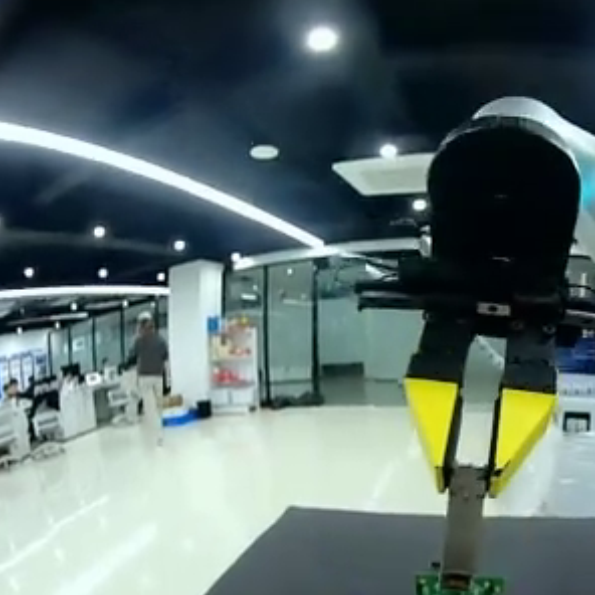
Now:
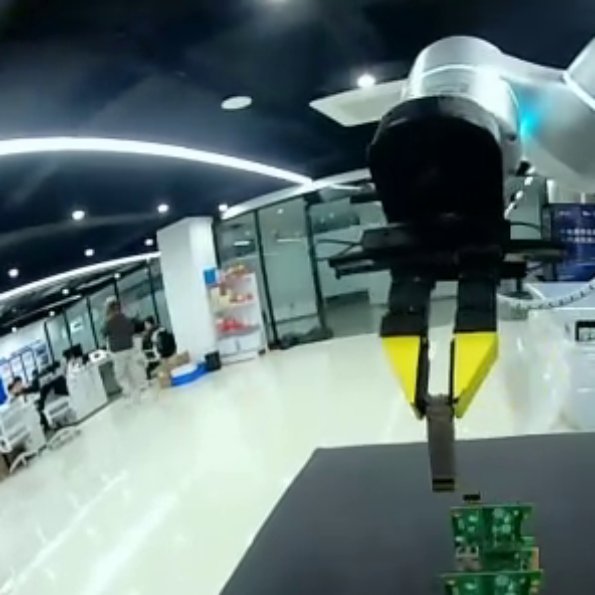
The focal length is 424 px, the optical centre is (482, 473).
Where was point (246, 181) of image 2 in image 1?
[261, 235]
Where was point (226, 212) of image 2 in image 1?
[238, 262]
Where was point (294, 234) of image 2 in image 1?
[300, 296]
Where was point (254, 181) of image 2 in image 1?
[268, 236]
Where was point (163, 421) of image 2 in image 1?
[149, 457]
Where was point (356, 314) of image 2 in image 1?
[349, 386]
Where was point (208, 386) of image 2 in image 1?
[196, 432]
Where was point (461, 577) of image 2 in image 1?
out of view
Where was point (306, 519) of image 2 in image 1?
[270, 572]
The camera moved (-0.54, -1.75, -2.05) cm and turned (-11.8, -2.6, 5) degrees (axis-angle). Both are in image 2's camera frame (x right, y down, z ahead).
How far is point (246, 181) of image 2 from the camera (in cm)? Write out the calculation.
Same point in image 1: (261, 235)
Lens distortion: too large to triangulate
Depth by eye ≈ 398.0 cm
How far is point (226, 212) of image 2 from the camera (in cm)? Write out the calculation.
Same point in image 1: (238, 262)
Lens distortion: too large to triangulate
Depth by eye ≈ 459.6 cm
